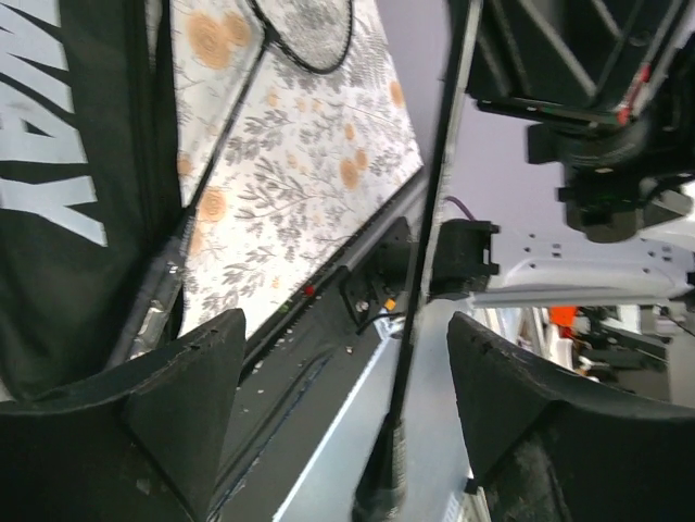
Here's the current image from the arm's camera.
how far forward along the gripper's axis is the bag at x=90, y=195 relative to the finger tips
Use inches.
4.7
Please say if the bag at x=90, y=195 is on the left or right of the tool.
left
